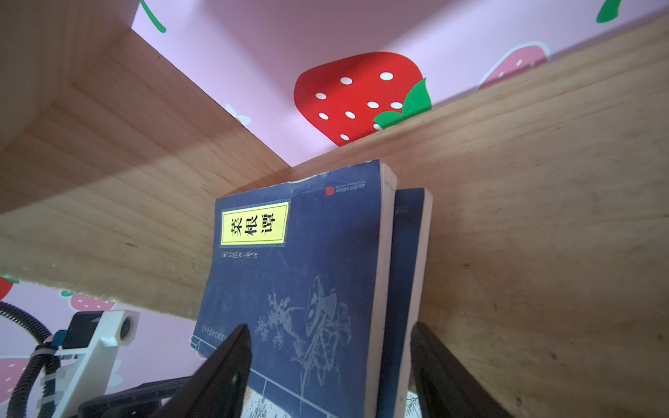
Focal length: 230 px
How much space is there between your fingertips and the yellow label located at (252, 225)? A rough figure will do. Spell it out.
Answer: Five inches
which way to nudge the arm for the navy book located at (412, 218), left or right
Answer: Right
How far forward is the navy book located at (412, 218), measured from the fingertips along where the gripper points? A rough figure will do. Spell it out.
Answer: Two inches
